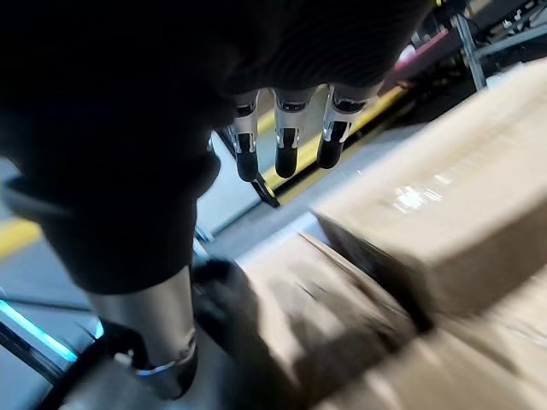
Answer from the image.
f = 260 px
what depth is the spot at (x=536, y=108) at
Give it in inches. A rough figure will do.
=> 6 in, roughly.
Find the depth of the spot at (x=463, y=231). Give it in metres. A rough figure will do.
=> The spot at (x=463, y=231) sits about 0.13 m away.
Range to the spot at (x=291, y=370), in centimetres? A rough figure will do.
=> It's 15 cm away.
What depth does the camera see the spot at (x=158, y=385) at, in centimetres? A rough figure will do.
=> The spot at (x=158, y=385) sits about 11 cm away.
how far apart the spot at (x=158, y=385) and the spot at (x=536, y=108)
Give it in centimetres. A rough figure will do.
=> My estimate is 27 cm.
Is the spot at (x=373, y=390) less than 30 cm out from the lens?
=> yes
